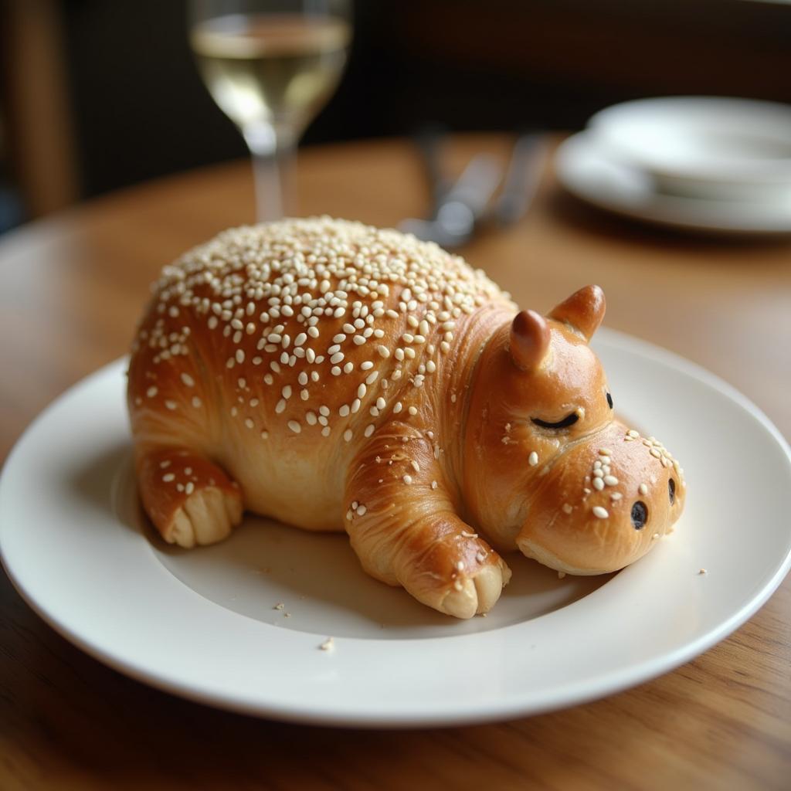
Q1. So how far away from us is the hippo-shaped bread in this picture? I need it in cm.
A1. 41.7 centimetres

Q2. Tell which is farther away: pixel <568, 388> or pixel <718, 309>.
A2. pixel <718, 309>

Q3. Estimate the camera's range to pixel <294, 643>. I need it in cm.
A3. 36.5 centimetres

Q4. does the camera sit more than 30 centimetres from pixel <281, 76>
Yes or no?
A4. yes

Q5. Say how far pixel <718, 309> is from the hippo-shaped bread at <389, 411>. I need it in cm.
A5. 23.7 centimetres

Q6. How distant is pixel <281, 76> from pixel <568, 388>? I need it in cm.
A6. 27.6 centimetres

